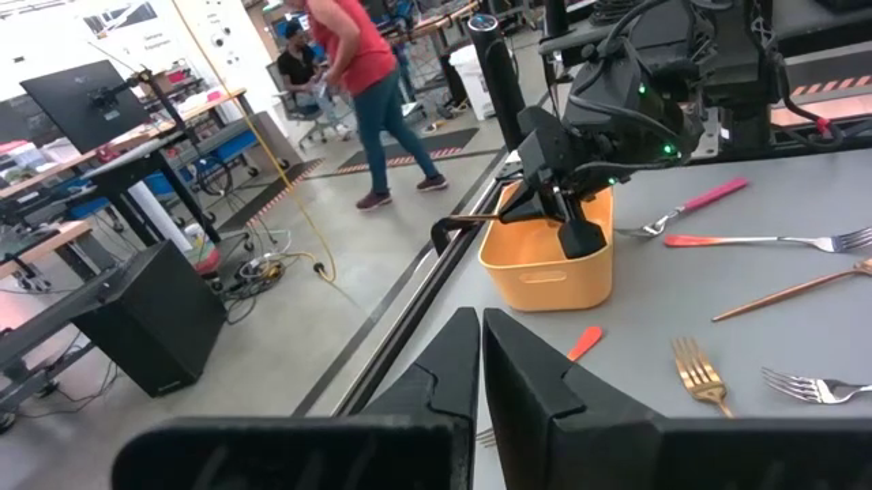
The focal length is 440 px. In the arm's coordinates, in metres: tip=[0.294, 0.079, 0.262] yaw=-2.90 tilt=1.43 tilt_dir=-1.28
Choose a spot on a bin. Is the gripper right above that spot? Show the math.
Bin: pixel (547, 283)
Where the gripper would land: below the image
Offset right in the image: about 0.033 m
Offset up in the image: about 0.298 m
Image right, in the arm's axes = (cos(yaw), sin(yaw)) = (cos(-2.90), sin(-2.90)) = (-0.971, -0.239)
Image up, in the arm's axes = (-sin(yaw), cos(yaw)) = (0.239, -0.971)
Move = offset right * image right + offset up * image up = 0.033 * (-0.971, -0.239) + 0.298 * (0.239, -0.971) = (0.039, -0.297) m
Target = tip + move = (0.294, 0.079) + (0.039, -0.297) = (0.333, -0.218) m
Distance to move = sqrt(0.039^2 + (-0.297)^2) = 0.300 m
Lined up (within 0.02 m)? 0.300 >= 0.02, so no
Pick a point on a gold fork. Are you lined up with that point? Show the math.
Gold fork: pixel (706, 388)
Where the gripper would land: below the image
Offset right in the image: about 0.127 m
Offset up in the image: about 0.173 m
Image right, in the arm's axes = (cos(yaw), sin(yaw)) = (cos(-2.90), sin(-2.90)) = (-0.971, -0.239)
Image up, in the arm's axes = (-sin(yaw), cos(yaw)) = (0.239, -0.971)
Move = offset right * image right + offset up * image up = 0.127 * (-0.971, -0.239) + 0.173 * (0.239, -0.971) = (-0.082, -0.198) m
Target = tip + move = (0.294, 0.079) + (-0.082, -0.198) = (0.212, -0.119) m
Distance to move = sqrt((-0.082)^2 + (-0.198)^2) = 0.214 m
Lined up (within 0.02 m)? 0.214 >= 0.02, so no
